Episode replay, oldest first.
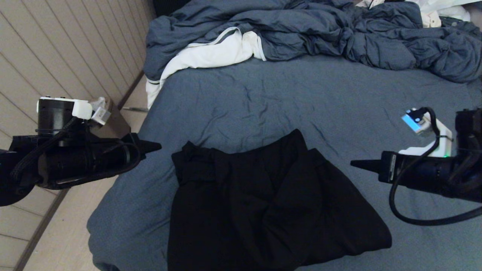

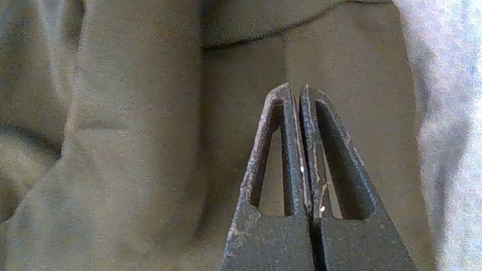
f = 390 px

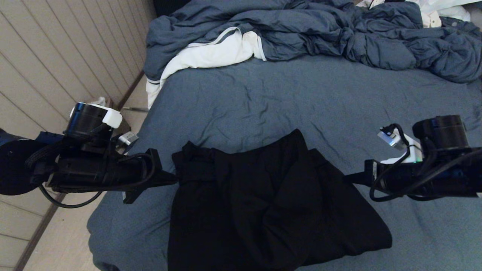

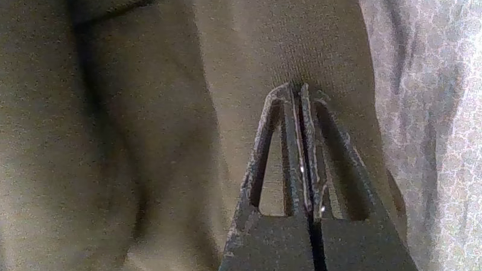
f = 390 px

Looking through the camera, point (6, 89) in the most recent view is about 14 centimeters away.
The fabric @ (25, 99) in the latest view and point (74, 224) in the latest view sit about 5 centimeters from each other.
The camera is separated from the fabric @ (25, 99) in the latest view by 14 centimeters.
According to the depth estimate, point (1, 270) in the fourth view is 18 centimeters from the camera.
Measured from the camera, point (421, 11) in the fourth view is 15 centimeters away.
